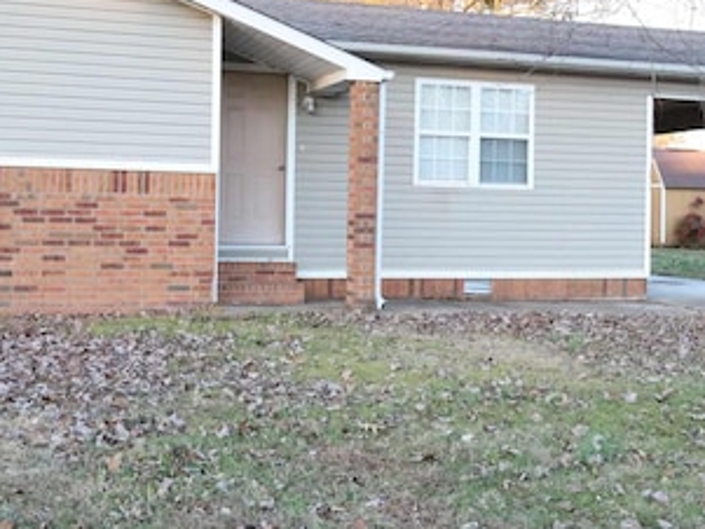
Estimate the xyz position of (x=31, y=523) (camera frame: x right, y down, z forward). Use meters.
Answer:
(-1.33, 1.06, 4.08)

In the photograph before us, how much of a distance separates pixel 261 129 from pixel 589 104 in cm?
437

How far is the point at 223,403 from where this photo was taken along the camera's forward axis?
6.25 m

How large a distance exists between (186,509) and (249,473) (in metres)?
0.57

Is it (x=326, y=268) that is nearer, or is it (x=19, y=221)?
(x=19, y=221)

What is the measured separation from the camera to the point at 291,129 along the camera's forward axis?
474 inches

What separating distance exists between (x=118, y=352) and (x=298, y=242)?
440cm

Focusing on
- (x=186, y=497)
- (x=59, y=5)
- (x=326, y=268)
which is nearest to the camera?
(x=186, y=497)

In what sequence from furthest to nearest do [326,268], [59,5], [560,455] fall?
[326,268] → [59,5] → [560,455]

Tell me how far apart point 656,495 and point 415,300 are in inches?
297

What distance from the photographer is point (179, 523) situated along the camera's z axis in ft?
13.6

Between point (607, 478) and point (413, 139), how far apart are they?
7.78 metres

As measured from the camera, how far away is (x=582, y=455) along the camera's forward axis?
5.39m

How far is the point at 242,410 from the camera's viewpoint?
19.9ft

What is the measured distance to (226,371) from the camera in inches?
288

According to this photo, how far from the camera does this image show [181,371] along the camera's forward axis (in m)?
7.27

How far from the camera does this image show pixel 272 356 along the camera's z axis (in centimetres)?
796

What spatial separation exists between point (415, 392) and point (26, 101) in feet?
18.1

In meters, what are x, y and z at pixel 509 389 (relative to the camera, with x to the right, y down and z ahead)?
(1.07, 0.85, 6.98)

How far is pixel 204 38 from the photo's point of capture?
34.4ft

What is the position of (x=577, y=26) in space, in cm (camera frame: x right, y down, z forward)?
(319, -340, 1418)

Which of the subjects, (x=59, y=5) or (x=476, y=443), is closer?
(x=476, y=443)
